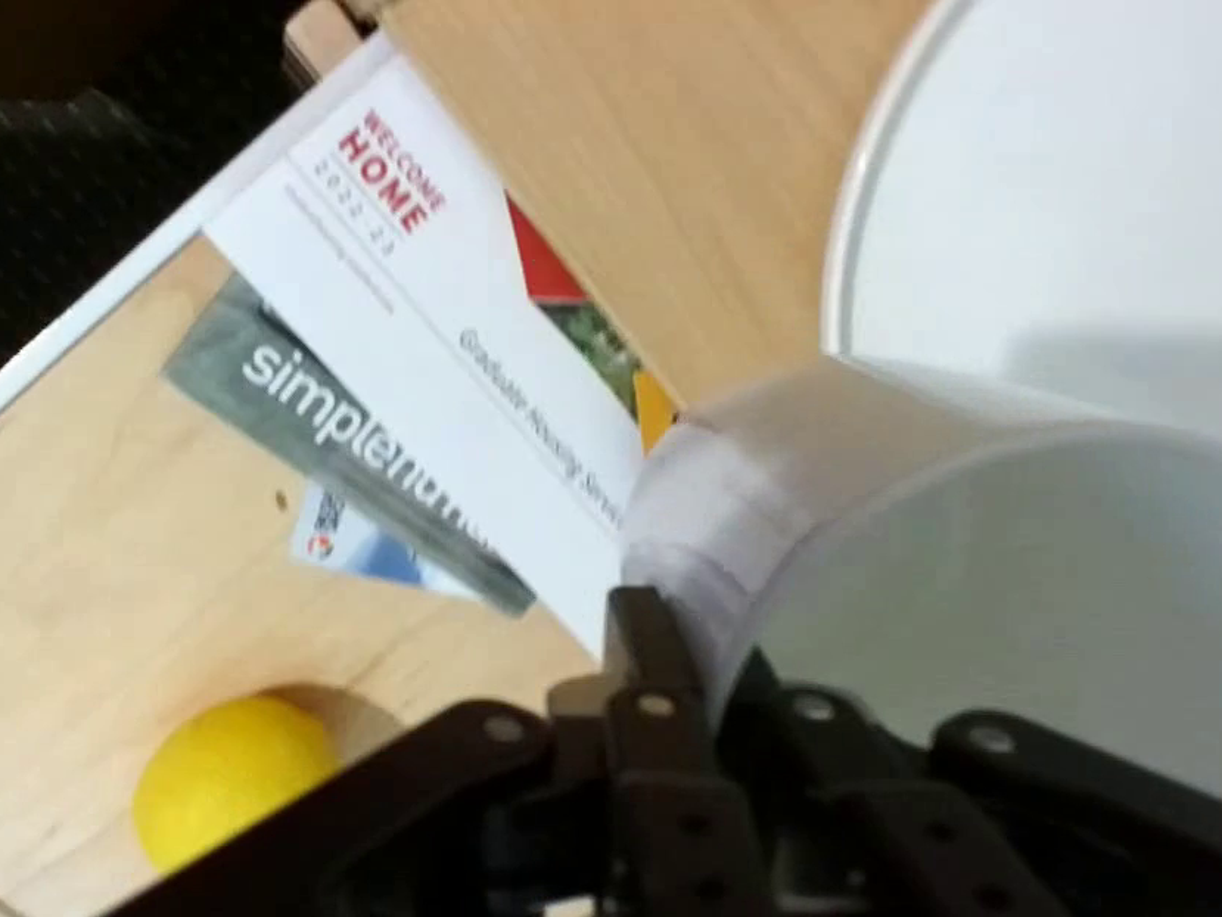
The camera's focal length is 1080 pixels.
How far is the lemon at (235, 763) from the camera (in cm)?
35.5
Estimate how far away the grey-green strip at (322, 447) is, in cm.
37.1
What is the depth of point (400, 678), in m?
0.41
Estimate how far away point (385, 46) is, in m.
0.32
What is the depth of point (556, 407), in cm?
37.0
